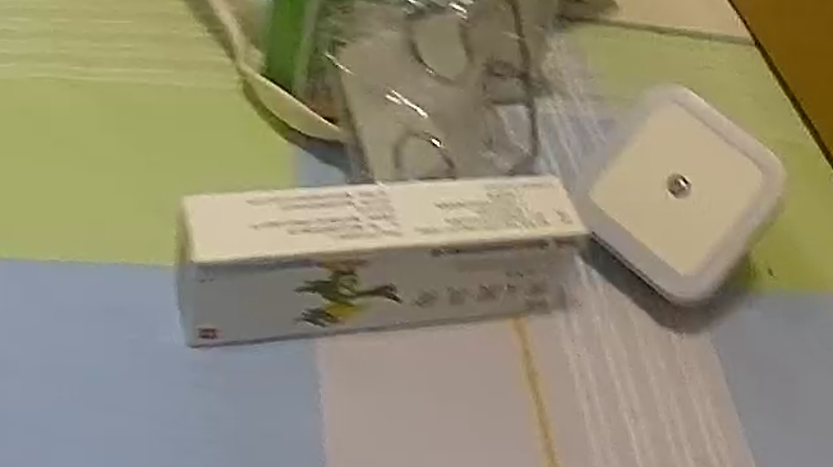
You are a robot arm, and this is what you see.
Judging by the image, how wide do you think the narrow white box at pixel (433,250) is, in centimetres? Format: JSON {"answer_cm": 4.6}
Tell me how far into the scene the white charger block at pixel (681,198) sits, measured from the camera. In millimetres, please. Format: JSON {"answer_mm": 314}
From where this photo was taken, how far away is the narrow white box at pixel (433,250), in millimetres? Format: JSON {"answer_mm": 285}
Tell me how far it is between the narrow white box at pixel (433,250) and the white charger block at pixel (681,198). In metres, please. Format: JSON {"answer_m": 0.102}
